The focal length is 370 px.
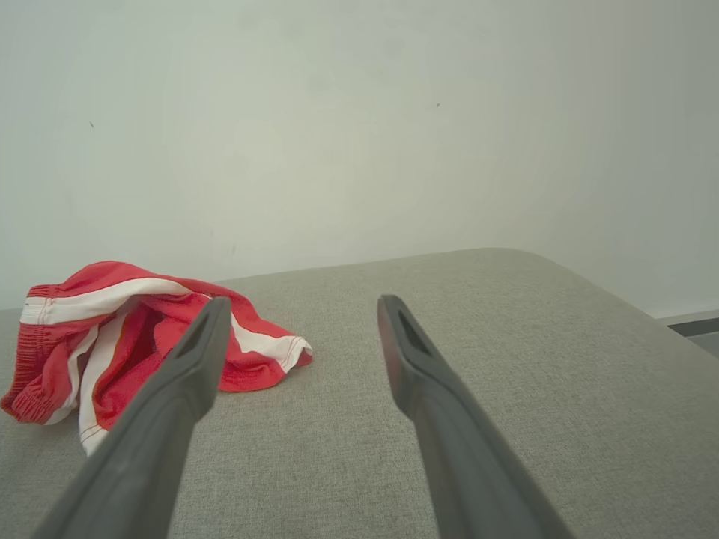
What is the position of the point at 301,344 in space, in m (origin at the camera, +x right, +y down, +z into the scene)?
(-0.050, 0.064, 0.305)

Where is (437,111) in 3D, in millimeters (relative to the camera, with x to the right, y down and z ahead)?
(130, -267, 662)

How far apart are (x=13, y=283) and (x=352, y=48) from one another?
2.566 ft

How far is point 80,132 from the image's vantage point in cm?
59.1

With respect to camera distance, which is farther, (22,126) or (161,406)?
(22,126)

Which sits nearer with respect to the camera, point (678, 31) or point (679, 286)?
point (678, 31)

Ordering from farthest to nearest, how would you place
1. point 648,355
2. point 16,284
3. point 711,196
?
point 711,196
point 16,284
point 648,355

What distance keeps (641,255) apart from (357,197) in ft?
1.94

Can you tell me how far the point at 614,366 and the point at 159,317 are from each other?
0.39 meters

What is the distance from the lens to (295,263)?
2.335 ft

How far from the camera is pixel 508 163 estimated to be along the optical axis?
70.4 cm

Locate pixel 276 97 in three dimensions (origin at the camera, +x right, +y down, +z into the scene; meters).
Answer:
(-0.140, -0.287, 0.620)

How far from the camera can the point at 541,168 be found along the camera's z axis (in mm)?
715

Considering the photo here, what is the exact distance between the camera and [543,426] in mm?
258

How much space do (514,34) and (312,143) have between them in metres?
0.37

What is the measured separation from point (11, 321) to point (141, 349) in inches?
13.09

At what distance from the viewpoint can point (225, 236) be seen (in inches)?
26.72

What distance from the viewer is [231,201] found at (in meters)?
0.66

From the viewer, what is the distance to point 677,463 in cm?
22.8

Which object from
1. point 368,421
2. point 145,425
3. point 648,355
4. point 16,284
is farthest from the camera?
point 16,284

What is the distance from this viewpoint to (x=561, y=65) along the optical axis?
0.66 meters

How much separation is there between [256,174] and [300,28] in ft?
0.78

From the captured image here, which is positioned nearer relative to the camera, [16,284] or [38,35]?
[38,35]
